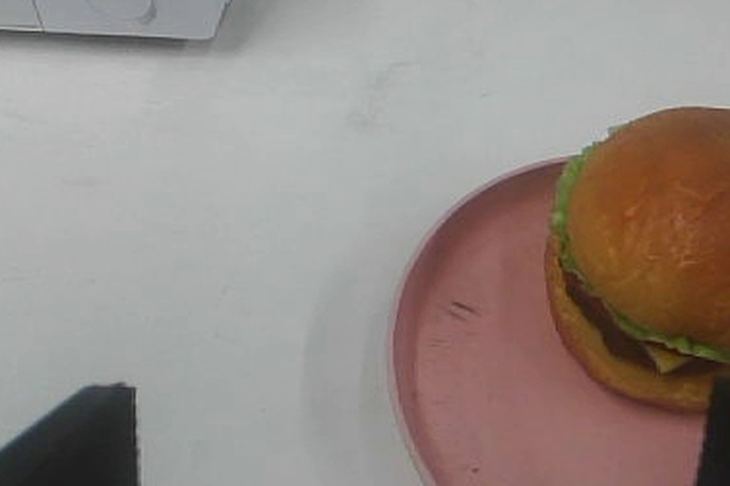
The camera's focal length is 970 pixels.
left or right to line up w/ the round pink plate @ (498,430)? right
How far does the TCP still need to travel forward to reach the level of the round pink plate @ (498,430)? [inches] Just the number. 9
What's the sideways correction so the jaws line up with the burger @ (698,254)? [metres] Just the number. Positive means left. -0.09
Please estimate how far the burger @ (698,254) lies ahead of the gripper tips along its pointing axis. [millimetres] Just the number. 183
